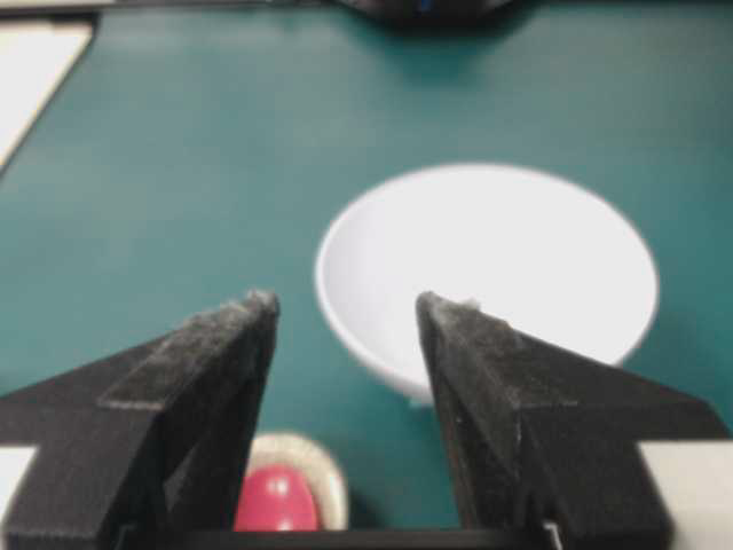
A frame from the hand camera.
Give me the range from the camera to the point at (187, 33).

Roughly 68.6 centimeters.

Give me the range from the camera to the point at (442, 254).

Roughly 41.1 centimeters.

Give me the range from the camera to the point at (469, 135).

Roughly 54.0 centimeters.

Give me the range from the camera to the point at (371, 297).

Roughly 37.5 centimeters.

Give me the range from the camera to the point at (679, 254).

Roughly 43.9 centimeters.

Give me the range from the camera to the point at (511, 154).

Roughly 52.1 centimeters.

